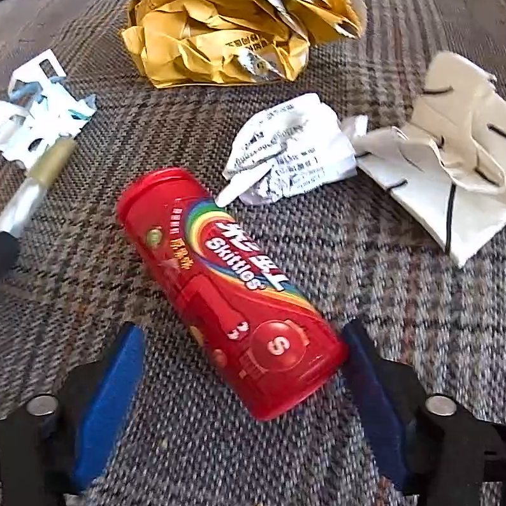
Operator: How broad is the white receipt at (294, 148) in millimetres? Roughly is fine. Tell me briefly.
Robot: Somewhere near 45 millimetres.
Operator: Camera distance of the white receipt at (294, 148) in millimetres? Roughly is fine. Tell me briefly.
Robot: 133 millimetres, roughly.
